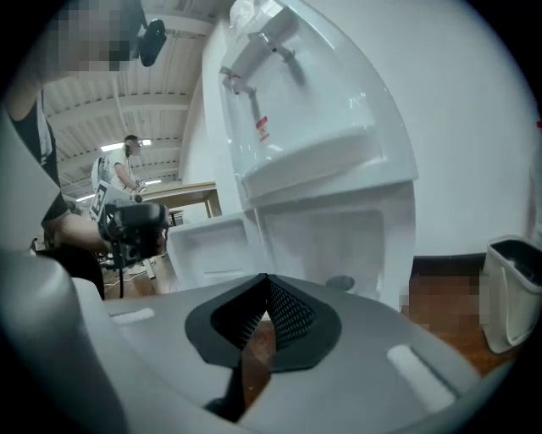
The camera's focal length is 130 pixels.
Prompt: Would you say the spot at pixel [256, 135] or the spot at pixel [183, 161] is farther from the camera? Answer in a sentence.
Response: The spot at pixel [183, 161] sits farther back.

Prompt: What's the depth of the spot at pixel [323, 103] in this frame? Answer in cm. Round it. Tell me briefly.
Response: Maybe 14 cm.

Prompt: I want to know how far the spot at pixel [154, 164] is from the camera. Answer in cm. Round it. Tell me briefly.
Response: Somewhere near 369 cm.

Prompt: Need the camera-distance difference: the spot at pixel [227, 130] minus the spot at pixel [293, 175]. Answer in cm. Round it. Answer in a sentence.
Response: The spot at pixel [227, 130] is farther by 13 cm.

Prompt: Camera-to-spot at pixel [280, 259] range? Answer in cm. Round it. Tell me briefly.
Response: Maybe 32 cm.

